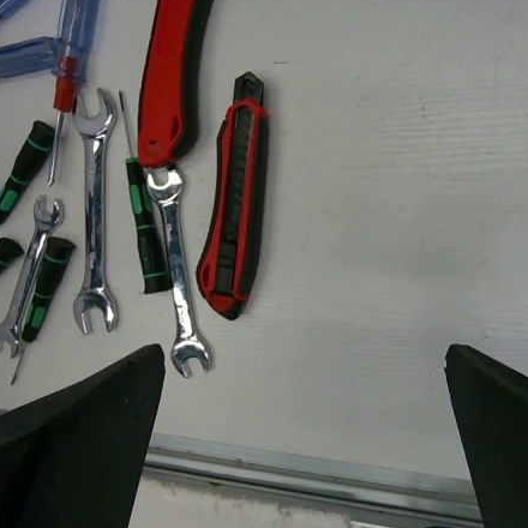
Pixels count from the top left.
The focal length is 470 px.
Prompt: Which side of the longer wrench @ (95, 130) needs a block so the shorter wrench @ (7, 331) can't slide sideways into it, left or right, from the camera's view?
Response: left

Prompt: Cropping in from just one edge, from which edge, top or bottom, would the longer wrench @ (95, 130) survive longer than the shorter wrench @ (7, 331)?
Response: bottom

Prompt: If the shorter wrench @ (7, 331) and the longer wrench @ (95, 130) swapped places, on which side of the longer wrench @ (95, 130) would the shorter wrench @ (7, 331) then be in the image, right or left?
Response: right

